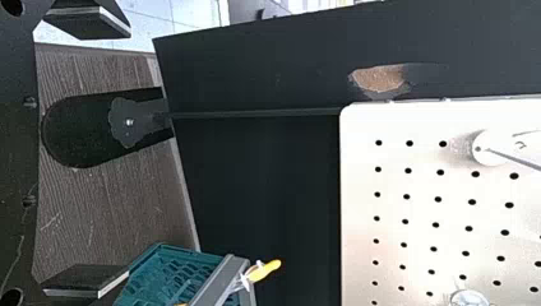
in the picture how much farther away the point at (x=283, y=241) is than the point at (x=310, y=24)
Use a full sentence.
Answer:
The depth gap between the point at (x=310, y=24) and the farther point at (x=283, y=241) is 11.4 cm.
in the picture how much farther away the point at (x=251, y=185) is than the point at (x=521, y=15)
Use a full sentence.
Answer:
The depth gap between the point at (x=521, y=15) and the farther point at (x=251, y=185) is 17.2 cm.
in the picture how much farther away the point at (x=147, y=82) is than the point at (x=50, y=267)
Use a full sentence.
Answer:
The depth gap between the point at (x=50, y=267) and the farther point at (x=147, y=82) is 11.7 cm.
